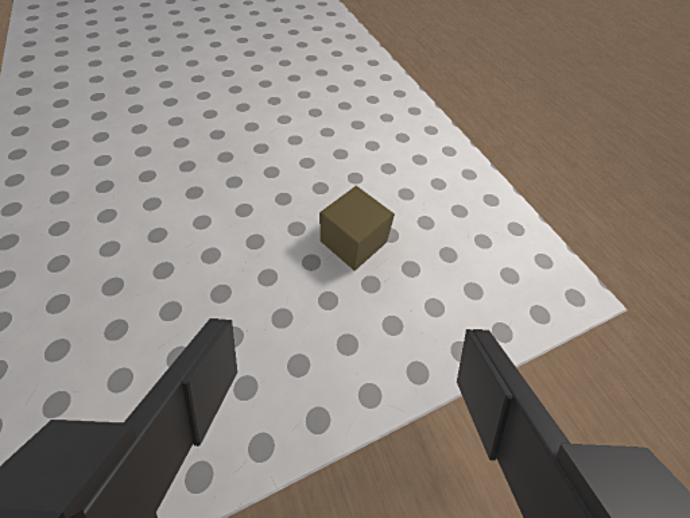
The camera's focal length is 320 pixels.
- estimated 3D distance, the block seen at x=355, y=227 to the point at x=244, y=65 (mm): 435
- estimated depth of the point at x=22, y=113 (mm): 467
- far object the point at x=674, y=80 vs the block seen at x=355, y=227: point at x=674, y=80
- nearest pick (the point at x=351, y=3, the point at x=318, y=124): point at x=318, y=124
- distance from camera to the point at x=562, y=180 (mm): 1334
- camera depth of the point at x=244, y=65 (mm): 560
- camera range to the point at x=557, y=203 (mm): 1265
